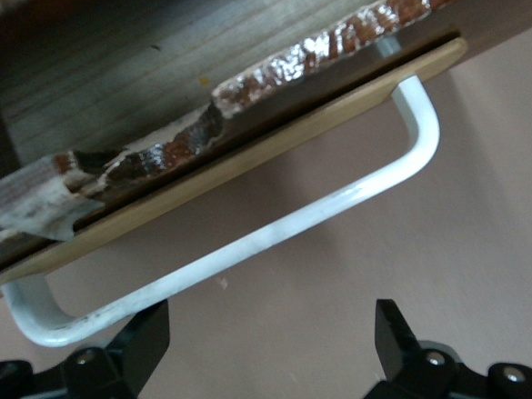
L/R offset to the white bar handle at pixel [43, 322] from the tips? Roughly is fine.
=> left: 8 cm
